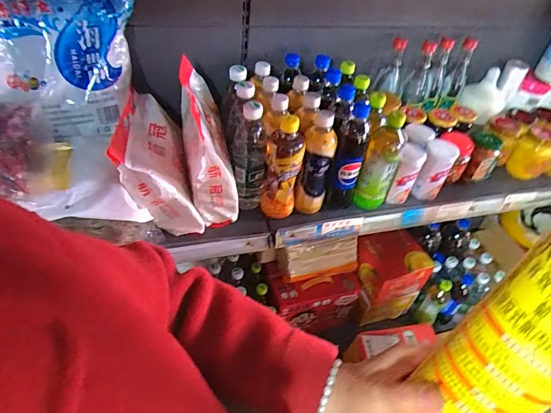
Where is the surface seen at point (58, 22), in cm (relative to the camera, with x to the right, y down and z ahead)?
(-34.6, -29.3, 61.4)

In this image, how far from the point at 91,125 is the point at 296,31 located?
43.4 centimetres

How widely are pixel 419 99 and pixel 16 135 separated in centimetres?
81.6

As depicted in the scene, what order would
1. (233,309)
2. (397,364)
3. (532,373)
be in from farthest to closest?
1. (233,309)
2. (397,364)
3. (532,373)

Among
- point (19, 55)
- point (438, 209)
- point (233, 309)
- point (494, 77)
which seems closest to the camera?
point (233, 309)

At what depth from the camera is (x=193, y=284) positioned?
362 millimetres

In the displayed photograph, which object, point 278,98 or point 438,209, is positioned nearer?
point 278,98

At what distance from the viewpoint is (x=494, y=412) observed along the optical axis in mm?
230

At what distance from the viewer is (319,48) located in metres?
0.832

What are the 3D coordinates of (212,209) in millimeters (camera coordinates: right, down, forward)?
(-114, 6, 698)

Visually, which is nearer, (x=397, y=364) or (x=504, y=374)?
(x=504, y=374)

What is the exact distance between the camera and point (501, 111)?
38.93 inches

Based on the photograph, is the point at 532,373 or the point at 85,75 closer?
the point at 532,373

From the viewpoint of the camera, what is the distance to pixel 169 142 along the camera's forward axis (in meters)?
0.717

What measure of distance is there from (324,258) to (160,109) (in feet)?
2.016

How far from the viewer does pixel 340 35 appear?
31.96 inches

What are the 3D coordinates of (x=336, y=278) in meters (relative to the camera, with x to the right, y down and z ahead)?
(0.184, 0.217, 1.165)

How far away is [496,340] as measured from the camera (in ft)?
0.735

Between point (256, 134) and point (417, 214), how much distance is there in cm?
38.9

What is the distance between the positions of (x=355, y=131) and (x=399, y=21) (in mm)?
314

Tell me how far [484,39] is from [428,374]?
3.159ft

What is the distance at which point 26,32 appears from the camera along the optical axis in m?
0.618

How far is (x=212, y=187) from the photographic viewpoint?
25.55 inches
